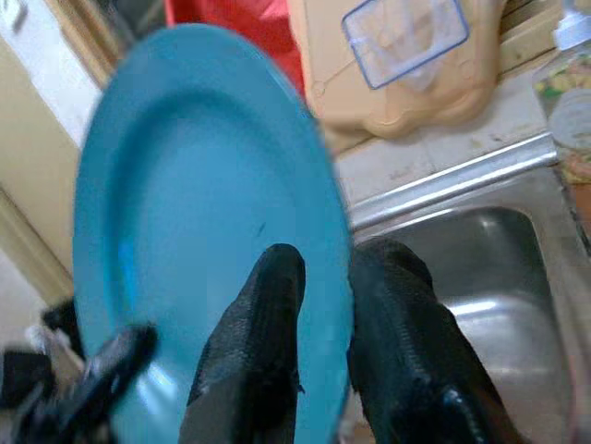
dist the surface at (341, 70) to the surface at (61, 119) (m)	0.822
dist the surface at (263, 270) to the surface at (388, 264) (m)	0.028
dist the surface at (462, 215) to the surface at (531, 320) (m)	0.145
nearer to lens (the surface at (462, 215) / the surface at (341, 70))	surface at (462, 215)
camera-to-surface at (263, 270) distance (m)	0.083
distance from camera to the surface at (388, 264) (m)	0.083
